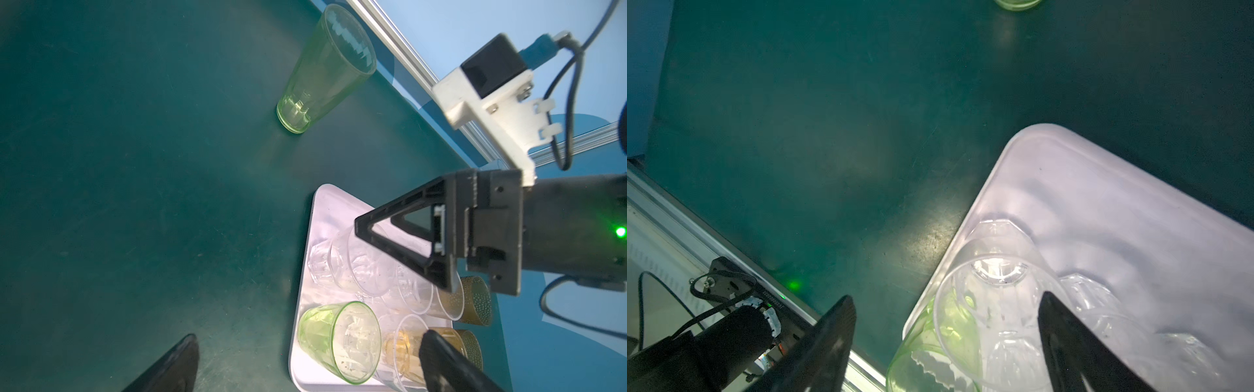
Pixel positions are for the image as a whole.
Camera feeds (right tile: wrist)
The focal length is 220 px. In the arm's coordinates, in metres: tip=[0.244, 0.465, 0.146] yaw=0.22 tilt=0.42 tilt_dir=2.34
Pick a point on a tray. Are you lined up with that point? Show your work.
Tray: at (1101, 204)
Spot straight below the gripper: (969, 226)
Error right in the image ≈ 0.112 m
Error up in the image ≈ 0.026 m
Image right, in the arm's axes = (cos(yaw), sin(yaw)) = (cos(0.22), sin(0.22)) = (0.976, 0.218)
Image up, in the arm's axes = (-sin(yaw), cos(yaw)) = (-0.218, 0.976)
Move = error right * image right + error up * image up = 0.112 * (0.976, 0.218) + 0.026 * (-0.218, 0.976) = (0.104, 0.050) m
Target = tip + move = (0.244, 0.465) + (0.104, 0.050) = (0.348, 0.515) m
Distance to move = sqrt(0.104^2 + 0.050^2) = 0.115 m
Lined up (within 0.02 m)? 0.115 >= 0.02, so no
